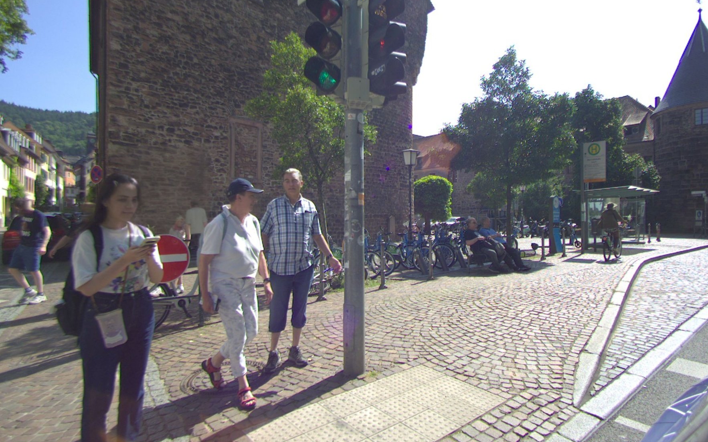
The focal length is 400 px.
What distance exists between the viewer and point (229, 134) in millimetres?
14878

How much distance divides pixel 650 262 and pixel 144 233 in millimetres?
13729

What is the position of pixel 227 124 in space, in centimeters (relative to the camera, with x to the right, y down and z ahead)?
(-471, -345, 1480)

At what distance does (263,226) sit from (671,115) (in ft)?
156

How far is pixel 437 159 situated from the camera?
1436cm

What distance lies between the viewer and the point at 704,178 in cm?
3537

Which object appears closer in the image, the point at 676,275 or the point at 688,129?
the point at 676,275

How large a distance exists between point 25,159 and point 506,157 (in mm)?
64967

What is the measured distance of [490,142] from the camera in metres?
12.0

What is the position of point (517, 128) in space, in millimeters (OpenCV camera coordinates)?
(5232, -2849, 12568)

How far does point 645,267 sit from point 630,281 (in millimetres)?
4341

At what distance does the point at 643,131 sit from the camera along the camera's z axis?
42338 millimetres

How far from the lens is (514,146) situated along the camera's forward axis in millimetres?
12468

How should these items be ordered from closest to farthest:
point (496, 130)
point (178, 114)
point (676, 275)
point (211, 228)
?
point (211, 228), point (676, 275), point (496, 130), point (178, 114)

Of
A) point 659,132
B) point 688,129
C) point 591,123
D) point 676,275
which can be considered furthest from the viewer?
point 659,132

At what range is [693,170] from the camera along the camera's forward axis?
36.6 meters

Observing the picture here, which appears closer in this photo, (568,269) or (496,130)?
(568,269)

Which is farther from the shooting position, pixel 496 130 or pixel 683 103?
pixel 683 103

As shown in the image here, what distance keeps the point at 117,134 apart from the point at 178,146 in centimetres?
183

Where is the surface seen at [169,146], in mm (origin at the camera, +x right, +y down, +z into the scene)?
(-6133, -2391, 13305)

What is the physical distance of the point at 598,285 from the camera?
722cm

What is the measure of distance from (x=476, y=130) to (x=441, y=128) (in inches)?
91.3

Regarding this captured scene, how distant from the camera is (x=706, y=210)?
2977 cm
